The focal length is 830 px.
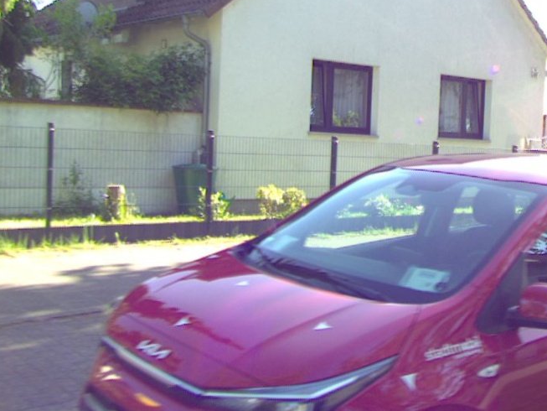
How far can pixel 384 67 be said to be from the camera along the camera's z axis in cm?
1536

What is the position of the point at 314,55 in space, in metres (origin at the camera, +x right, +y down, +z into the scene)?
(0.74, -2.56, 14.59)

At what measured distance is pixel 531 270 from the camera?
494 centimetres

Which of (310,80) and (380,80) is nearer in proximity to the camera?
(310,80)

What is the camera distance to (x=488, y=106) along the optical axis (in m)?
17.4

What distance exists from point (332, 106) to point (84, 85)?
4.39 metres

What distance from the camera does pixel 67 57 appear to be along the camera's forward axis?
43.1 feet

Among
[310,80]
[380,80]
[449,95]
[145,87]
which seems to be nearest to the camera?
[145,87]

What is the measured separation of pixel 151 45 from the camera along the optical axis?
15064 millimetres

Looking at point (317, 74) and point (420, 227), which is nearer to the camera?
point (420, 227)

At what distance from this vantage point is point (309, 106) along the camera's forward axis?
14.3 meters

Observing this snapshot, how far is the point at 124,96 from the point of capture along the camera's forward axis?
41.4 ft

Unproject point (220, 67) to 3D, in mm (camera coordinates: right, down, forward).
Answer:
(-815, -2120, 13230)

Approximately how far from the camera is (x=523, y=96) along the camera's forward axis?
58.6 feet

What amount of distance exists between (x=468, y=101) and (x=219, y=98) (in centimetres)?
665

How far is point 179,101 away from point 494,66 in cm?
702

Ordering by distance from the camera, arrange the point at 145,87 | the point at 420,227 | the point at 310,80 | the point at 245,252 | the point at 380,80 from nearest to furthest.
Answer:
the point at 245,252, the point at 420,227, the point at 145,87, the point at 310,80, the point at 380,80

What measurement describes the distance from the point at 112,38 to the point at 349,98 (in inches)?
177

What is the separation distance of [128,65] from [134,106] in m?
0.59

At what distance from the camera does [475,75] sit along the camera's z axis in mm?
17099

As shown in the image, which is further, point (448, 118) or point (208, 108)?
point (448, 118)

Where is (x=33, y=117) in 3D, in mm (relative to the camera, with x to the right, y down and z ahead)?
(-3370, -1202, 11998)

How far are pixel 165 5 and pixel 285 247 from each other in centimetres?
1103
